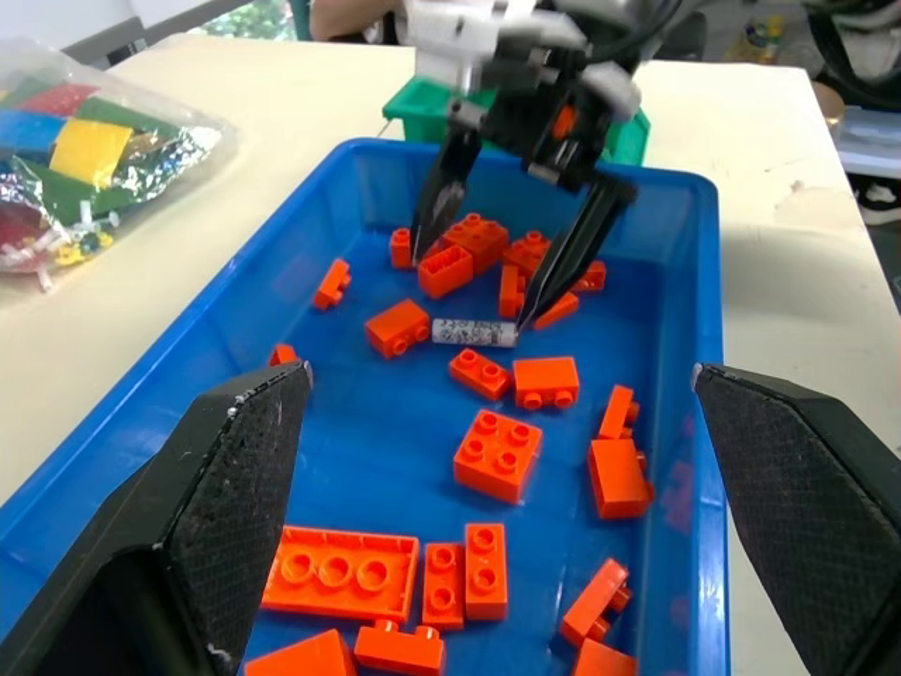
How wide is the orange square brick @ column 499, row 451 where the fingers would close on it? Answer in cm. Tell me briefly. Probably around 3.1 cm.
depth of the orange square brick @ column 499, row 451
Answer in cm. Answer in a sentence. The camera is 24.1 cm from the orange square brick @ column 499, row 451.
